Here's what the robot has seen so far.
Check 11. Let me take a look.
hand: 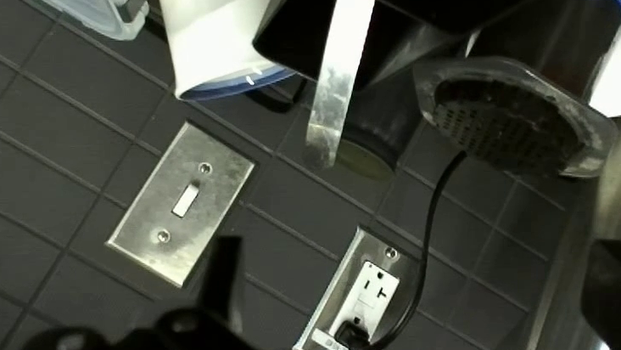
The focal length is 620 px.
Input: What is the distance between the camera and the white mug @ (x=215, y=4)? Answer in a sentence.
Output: Judging by eye, the white mug @ (x=215, y=4) is 37.3 cm from the camera.
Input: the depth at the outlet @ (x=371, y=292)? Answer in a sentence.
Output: The z-distance from the camera to the outlet @ (x=371, y=292) is 50.4 cm.
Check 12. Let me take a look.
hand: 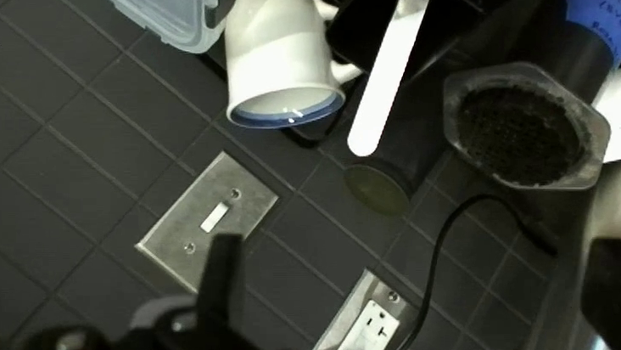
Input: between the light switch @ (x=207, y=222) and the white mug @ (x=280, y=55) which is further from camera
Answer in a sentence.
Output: Between the light switch @ (x=207, y=222) and the white mug @ (x=280, y=55), the more distant from the lens is the light switch.
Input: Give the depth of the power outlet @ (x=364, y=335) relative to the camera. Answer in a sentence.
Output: From the lens, the power outlet @ (x=364, y=335) is about 52.7 cm away.
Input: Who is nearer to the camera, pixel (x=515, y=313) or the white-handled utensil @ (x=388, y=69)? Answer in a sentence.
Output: Between pixel (x=515, y=313) and the white-handled utensil @ (x=388, y=69), the lens is nearest to the white-handled utensil @ (x=388, y=69).
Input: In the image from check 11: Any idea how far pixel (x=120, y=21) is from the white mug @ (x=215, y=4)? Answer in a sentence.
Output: The direct distance between pixel (x=120, y=21) and the white mug @ (x=215, y=4) works out to 6.1 cm.
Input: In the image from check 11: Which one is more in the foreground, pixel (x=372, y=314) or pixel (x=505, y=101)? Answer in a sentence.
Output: Between pixel (x=372, y=314) and pixel (x=505, y=101), the one closer to the camera is pixel (x=505, y=101).
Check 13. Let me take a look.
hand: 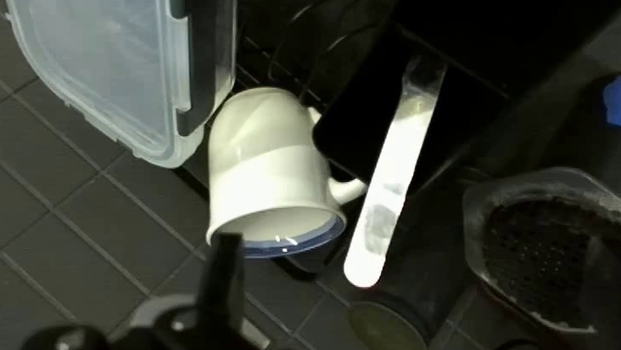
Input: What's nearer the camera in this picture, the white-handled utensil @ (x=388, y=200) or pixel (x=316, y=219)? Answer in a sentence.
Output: Measured from the camera, the closer of the white-handled utensil @ (x=388, y=200) and pixel (x=316, y=219) is the white-handled utensil @ (x=388, y=200).
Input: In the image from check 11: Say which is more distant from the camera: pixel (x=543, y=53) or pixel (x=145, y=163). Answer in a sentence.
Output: From the camera's viewpoint, the farther of pixel (x=543, y=53) and pixel (x=145, y=163) is pixel (x=145, y=163).
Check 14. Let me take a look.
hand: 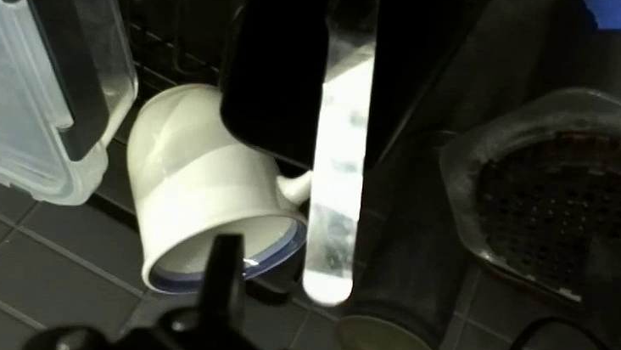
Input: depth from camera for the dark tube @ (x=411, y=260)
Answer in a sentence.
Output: The camera sees the dark tube @ (x=411, y=260) at a depth of 33.5 cm.
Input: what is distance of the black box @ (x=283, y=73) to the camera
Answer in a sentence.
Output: The black box @ (x=283, y=73) is at a depth of 19.0 cm.
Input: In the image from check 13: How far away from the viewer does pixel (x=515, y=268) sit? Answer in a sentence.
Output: The estimated depth of pixel (x=515, y=268) from the camera is 29.7 cm.
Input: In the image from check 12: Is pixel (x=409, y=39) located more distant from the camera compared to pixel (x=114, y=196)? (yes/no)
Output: no
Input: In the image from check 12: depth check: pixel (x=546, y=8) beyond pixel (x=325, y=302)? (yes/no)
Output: no
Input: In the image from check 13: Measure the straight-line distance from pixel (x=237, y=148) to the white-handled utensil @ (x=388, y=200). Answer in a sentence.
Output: The distance separating pixel (x=237, y=148) and the white-handled utensil @ (x=388, y=200) is roughly 14.5 cm.
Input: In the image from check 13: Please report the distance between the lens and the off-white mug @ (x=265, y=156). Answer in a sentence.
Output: Looking through the camera, the off-white mug @ (x=265, y=156) is about 38.6 cm away.
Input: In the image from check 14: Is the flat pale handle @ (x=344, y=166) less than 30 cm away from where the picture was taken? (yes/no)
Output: yes
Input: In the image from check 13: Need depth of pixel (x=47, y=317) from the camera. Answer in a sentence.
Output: Pixel (x=47, y=317) sits 41.9 cm from the camera.
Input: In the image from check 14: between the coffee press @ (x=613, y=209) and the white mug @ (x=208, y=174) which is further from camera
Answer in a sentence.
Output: For the coffee press @ (x=613, y=209) versus the white mug @ (x=208, y=174), the deeper object is the white mug.
